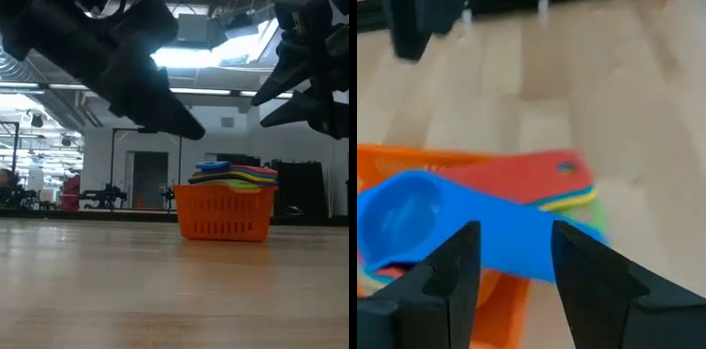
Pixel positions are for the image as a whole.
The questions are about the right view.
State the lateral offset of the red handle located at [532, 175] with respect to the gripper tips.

Right 14 millimetres

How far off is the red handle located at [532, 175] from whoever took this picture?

169 millimetres

